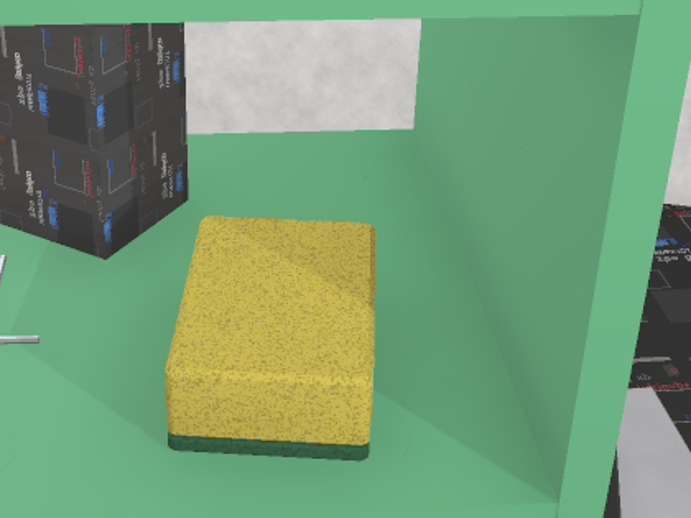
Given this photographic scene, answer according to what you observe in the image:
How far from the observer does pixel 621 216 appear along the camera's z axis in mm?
388

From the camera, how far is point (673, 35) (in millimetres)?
360

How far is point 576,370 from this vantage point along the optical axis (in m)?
0.421

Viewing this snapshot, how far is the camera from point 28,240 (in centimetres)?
57.6

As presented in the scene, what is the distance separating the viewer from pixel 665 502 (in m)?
0.754

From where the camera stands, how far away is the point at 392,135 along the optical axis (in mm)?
680

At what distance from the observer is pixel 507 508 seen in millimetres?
444
